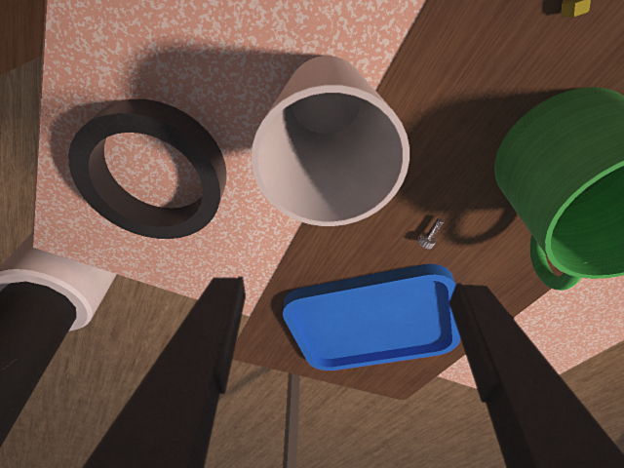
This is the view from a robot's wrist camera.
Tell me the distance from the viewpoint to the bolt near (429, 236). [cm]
approx. 30.3 cm

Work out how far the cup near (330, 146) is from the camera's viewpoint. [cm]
approx. 24.1 cm

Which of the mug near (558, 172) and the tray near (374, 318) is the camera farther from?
the tray

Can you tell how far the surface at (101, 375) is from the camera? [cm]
approx. 208.4 cm

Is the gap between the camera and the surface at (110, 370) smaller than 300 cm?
yes

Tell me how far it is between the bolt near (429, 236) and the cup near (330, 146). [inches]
approx. 4.7 in

